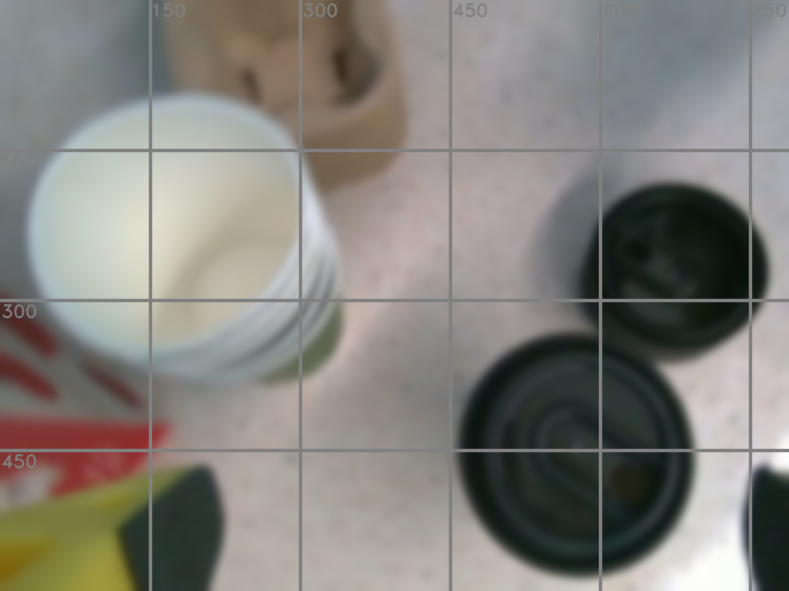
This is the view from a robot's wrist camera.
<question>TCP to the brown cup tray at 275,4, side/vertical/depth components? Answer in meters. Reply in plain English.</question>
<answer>Looks like 0.107 m to the left, 0.044 m up and 0.280 m forward.</answer>
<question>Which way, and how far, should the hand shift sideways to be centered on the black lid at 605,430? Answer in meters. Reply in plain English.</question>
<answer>From here, 0.045 m to the right.</answer>
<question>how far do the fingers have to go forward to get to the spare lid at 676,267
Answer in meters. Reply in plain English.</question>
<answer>I'd say 0.241 m.</answer>
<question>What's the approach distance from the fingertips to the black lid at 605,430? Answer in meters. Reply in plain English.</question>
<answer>About 0.116 m along the axis.</answer>
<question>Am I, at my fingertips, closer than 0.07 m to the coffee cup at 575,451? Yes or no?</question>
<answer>no</answer>
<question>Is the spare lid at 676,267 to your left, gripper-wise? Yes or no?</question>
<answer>no</answer>
